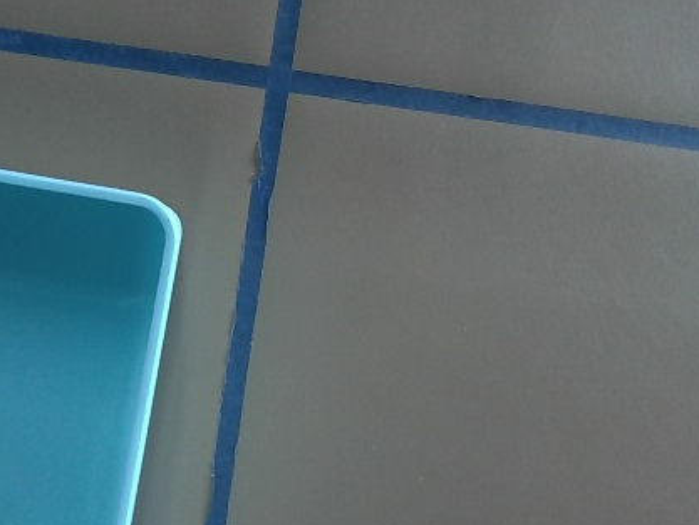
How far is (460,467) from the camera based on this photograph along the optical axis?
372 mm

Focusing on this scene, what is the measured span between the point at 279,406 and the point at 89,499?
9.7 centimetres

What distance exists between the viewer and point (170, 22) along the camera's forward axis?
336mm

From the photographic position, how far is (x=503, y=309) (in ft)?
1.201

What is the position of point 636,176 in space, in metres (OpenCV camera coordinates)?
(0.130, -0.039, 0.365)

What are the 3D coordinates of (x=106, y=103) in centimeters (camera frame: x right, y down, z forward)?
(-10.9, -7.2, 33.8)

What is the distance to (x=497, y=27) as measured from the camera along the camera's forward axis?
1.151 feet

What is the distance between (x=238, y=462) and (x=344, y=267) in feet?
0.338

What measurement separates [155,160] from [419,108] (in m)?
0.122

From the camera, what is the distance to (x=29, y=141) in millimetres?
336

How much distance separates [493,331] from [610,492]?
9.5 cm

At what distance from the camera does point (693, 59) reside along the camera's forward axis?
36.1cm

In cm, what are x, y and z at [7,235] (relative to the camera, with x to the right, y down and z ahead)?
(-15.4, -1.2, 33.8)

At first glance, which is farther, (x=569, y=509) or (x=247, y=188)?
(x=569, y=509)

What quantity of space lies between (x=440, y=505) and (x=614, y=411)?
0.092 metres

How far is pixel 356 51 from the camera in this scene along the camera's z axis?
34.6cm

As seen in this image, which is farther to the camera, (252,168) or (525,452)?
(525,452)

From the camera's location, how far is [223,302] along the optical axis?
353mm

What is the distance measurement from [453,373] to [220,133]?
0.154 metres

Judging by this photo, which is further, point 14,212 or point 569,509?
point 569,509

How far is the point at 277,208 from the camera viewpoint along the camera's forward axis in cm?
35.1
